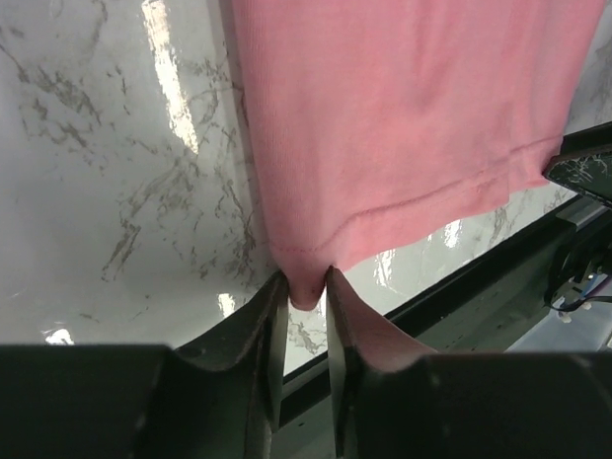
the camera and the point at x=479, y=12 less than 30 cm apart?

yes

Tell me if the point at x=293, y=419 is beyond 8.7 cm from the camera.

yes

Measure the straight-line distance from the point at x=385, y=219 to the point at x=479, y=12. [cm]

Just about 8.3 cm.

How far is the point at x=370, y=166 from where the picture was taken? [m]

I'd say 0.140 m.

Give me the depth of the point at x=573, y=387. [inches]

Somewhere near 1.2 in.

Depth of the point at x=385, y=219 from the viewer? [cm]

15.6 cm.

